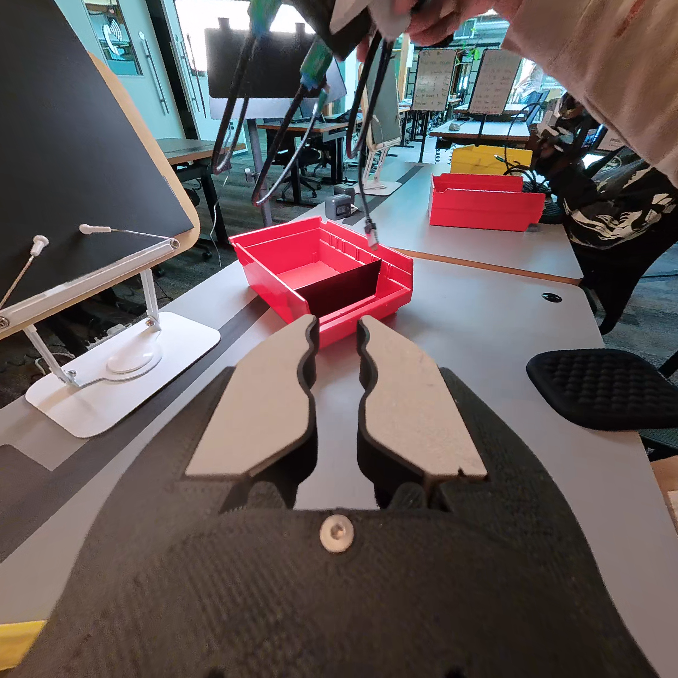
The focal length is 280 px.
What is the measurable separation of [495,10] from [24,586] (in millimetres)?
662

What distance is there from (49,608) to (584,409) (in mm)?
568

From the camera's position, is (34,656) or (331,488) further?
(331,488)

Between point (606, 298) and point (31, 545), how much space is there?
134.8cm

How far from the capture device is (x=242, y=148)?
4423 millimetres

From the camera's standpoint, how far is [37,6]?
11.57 inches

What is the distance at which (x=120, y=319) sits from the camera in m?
1.69

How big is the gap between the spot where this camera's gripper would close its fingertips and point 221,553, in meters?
0.11

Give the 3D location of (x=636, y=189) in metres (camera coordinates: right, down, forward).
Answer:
(0.816, -0.412, 0.781)

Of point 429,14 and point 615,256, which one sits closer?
point 429,14

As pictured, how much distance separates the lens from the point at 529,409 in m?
0.37

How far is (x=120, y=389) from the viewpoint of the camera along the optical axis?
1.298ft

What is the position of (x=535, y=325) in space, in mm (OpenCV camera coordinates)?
(349, -25, 504)

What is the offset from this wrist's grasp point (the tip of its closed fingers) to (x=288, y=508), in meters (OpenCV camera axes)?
(-0.048, 0.171, 0.128)

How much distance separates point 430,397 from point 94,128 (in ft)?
1.55

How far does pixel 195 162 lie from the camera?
5.845 feet

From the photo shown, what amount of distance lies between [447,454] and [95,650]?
0.219ft

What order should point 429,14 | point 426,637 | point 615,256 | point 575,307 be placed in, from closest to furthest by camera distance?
point 426,637
point 429,14
point 575,307
point 615,256

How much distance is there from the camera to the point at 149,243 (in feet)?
1.21

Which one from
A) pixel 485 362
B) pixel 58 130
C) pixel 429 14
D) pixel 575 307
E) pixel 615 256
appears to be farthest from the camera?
pixel 615 256

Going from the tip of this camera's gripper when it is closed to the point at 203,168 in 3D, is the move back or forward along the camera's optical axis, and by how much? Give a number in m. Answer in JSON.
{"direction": "forward", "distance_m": 1.619}

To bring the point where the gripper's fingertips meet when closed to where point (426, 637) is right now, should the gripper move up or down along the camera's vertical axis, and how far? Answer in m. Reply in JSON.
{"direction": "down", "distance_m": 0.050}

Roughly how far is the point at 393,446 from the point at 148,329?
540 millimetres

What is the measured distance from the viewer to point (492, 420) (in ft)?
0.25

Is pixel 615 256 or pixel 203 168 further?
pixel 203 168

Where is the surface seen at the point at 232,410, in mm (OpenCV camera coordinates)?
(-29, 20, 78)

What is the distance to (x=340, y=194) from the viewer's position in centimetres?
87.8
